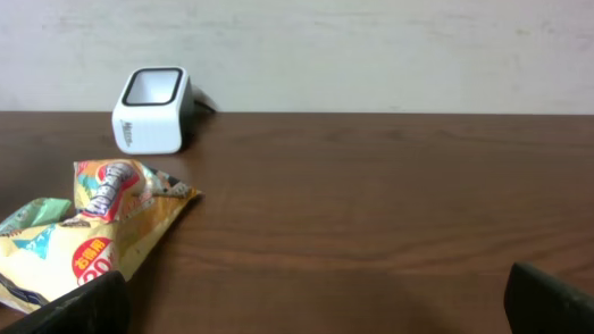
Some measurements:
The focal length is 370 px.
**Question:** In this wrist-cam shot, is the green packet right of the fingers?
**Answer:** nope

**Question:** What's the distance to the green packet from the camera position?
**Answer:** 354 mm

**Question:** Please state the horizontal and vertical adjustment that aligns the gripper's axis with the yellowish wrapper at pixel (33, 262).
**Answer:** left: 173 mm, then down: 76 mm

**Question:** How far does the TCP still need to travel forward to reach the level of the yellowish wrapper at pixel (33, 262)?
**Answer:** 109 mm

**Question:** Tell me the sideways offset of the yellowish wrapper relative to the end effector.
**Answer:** left: 173 mm

